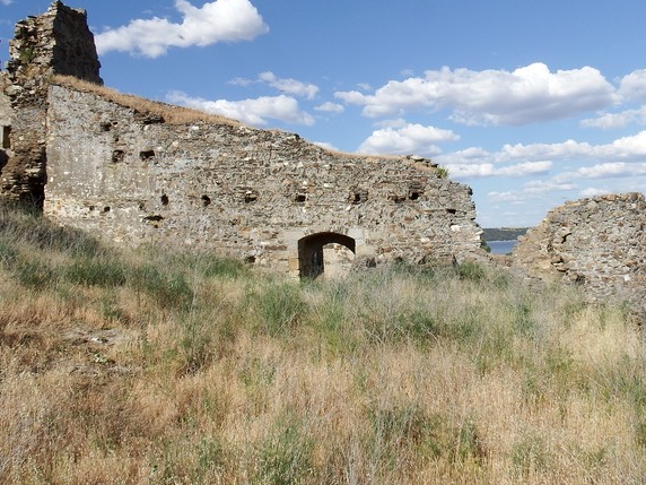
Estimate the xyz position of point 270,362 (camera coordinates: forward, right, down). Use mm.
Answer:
(5057, -477, 1080)

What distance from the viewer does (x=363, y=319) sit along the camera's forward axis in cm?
626

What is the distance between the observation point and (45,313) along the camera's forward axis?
18.6 ft

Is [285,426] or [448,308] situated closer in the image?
[285,426]

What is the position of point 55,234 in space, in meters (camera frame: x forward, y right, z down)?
(9.98, -4.88, -0.15)

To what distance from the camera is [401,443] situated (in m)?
3.76

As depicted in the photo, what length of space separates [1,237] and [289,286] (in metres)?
4.26

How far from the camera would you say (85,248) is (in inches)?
374

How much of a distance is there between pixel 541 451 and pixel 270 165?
8413 mm

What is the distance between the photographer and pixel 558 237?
10965 mm

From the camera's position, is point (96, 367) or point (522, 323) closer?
point (96, 367)

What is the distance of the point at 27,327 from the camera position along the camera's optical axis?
5.28 metres

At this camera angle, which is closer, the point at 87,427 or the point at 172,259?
the point at 87,427

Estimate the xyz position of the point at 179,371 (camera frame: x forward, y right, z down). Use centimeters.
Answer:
(493, -128, 113)

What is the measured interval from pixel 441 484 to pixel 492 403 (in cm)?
115

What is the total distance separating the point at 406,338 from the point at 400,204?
5345 millimetres

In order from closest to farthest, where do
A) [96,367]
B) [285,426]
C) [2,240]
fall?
[285,426] < [96,367] < [2,240]

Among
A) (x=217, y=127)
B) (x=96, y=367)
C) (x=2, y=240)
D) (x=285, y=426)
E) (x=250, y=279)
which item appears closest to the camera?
(x=285, y=426)

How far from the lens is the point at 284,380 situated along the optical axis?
4.56 meters

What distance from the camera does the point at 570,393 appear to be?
4527mm

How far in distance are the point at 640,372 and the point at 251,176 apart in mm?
7982

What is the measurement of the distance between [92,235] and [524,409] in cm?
961

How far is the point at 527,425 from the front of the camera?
12.8 feet
